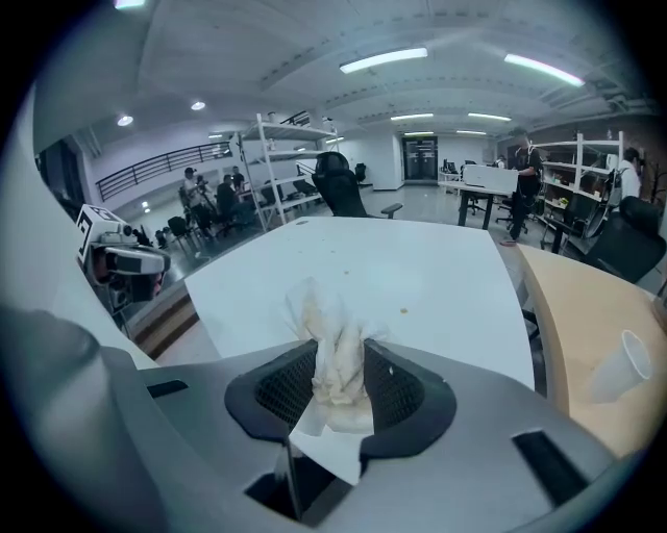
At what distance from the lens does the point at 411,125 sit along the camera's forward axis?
4288 mm

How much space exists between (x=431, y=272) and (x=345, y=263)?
0.569 feet

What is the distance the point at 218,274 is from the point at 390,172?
651.3 centimetres

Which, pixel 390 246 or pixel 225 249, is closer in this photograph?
pixel 390 246

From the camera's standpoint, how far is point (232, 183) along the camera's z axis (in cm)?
299.0

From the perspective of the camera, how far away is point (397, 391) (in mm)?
64

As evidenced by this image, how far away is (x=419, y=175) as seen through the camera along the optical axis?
5476 mm

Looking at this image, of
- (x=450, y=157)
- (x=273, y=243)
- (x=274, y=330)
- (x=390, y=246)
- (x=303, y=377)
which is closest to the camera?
(x=303, y=377)

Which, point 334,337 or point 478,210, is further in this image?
point 478,210

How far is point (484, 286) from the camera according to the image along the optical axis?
0.686ft

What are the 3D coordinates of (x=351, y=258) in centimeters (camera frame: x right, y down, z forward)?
(2.4, -1.4, 35.2)

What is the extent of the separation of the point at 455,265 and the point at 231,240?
3334mm

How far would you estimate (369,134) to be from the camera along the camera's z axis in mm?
4865

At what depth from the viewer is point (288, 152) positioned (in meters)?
2.000

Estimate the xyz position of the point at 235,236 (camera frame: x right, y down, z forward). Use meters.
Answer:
(-2.155, -0.572, 2.820)

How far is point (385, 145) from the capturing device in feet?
16.082

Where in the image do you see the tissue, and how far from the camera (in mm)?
[332,333], 112 mm

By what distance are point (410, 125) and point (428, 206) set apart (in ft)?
12.096
